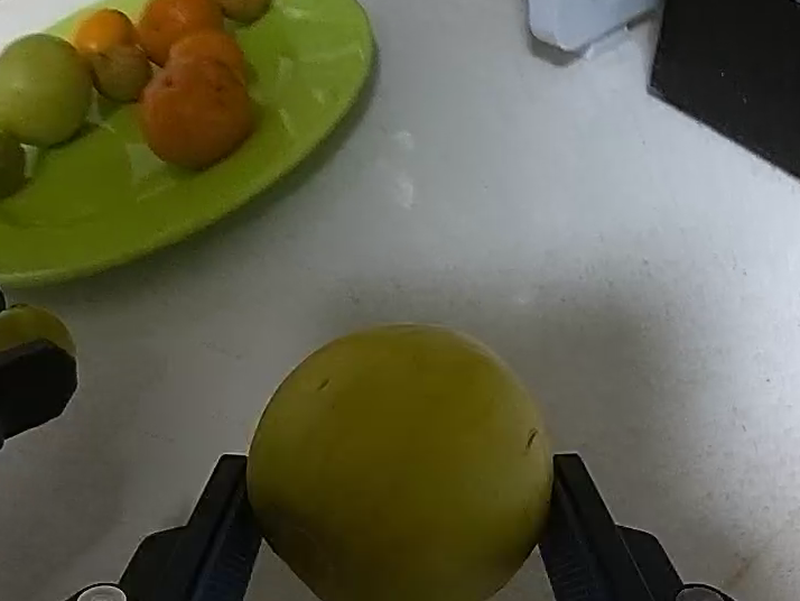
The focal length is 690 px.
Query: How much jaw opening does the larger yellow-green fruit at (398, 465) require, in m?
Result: Close to 0.046 m.
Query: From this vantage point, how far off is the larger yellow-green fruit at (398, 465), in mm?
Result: Somewhere near 92 mm.
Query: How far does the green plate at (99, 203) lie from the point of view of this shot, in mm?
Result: Looks like 247 mm.
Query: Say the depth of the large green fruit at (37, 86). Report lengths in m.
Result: 0.251 m or so.
